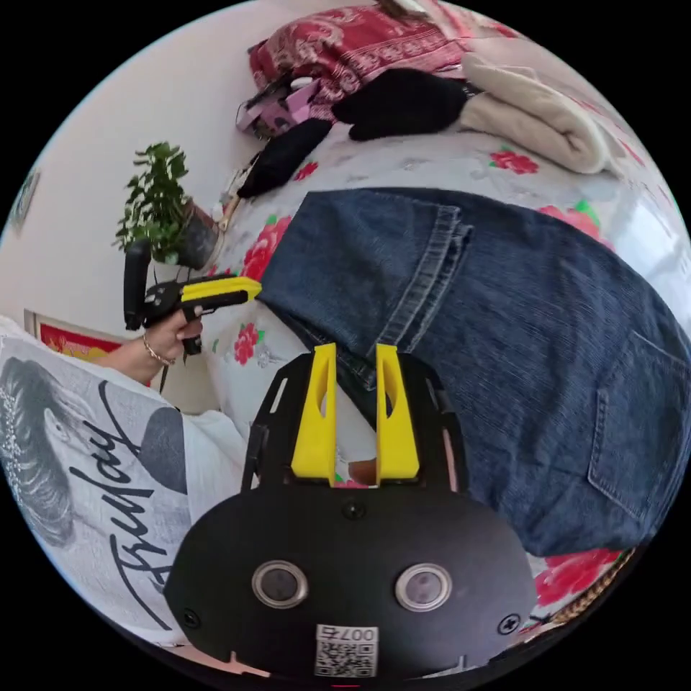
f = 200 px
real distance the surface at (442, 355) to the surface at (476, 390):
4.3 cm
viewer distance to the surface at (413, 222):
19.5 cm
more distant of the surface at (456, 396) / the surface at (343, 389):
the surface at (343, 389)
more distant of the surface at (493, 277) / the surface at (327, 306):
the surface at (327, 306)
